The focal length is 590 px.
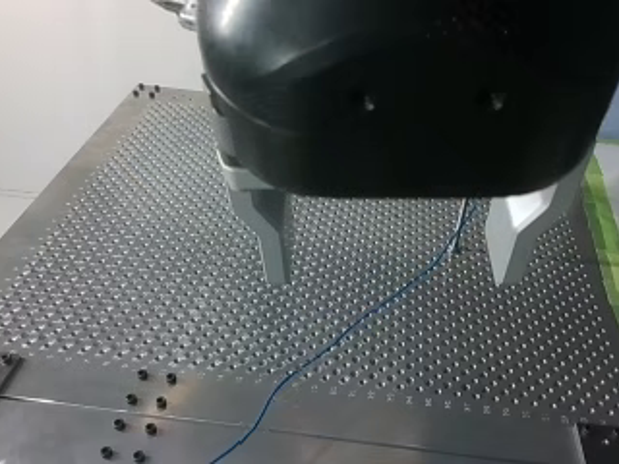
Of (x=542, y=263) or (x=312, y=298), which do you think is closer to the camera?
(x=312, y=298)

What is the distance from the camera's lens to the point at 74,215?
83.1cm

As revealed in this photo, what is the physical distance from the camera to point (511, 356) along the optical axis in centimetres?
65.0

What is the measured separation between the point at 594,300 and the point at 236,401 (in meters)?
0.463

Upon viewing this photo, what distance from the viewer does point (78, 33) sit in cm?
160.2

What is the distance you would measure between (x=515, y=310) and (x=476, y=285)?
0.059 meters

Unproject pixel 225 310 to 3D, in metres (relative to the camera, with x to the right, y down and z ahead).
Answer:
(-0.099, 0.092, 0.696)

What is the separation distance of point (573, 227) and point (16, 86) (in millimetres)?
1556

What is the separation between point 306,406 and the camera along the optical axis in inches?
23.26

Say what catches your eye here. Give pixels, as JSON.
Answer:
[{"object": "blue cable", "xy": [356, 323]}]

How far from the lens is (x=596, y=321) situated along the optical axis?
0.696m

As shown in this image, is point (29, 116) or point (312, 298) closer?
point (312, 298)

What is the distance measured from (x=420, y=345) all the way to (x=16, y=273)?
0.491 meters

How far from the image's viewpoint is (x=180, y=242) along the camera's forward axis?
79.3cm

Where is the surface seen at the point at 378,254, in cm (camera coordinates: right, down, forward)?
(9.3, 3.0, 78.7)

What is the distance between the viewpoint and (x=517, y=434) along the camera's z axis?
22.45 inches

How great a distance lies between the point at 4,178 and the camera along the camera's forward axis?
195.6cm

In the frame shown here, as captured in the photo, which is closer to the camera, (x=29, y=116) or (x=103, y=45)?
(x=103, y=45)
